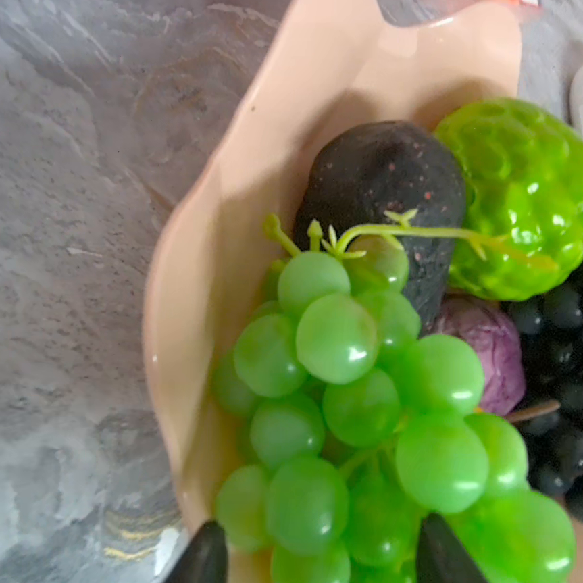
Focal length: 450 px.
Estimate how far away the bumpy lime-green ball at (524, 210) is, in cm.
15.9
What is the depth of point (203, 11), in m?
0.175
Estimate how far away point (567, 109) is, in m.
0.387
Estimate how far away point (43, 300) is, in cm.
13.4
